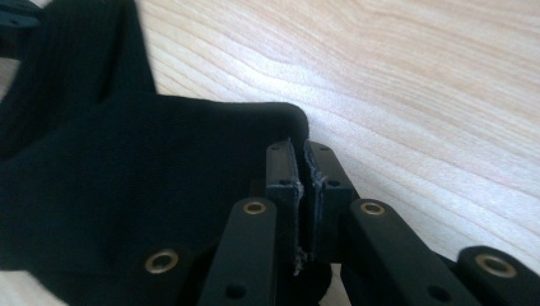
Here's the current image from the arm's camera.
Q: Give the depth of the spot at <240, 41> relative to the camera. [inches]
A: 6.0 inches.
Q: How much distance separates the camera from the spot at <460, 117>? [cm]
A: 12.4 centimetres.
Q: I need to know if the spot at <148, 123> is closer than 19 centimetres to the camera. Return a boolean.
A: True
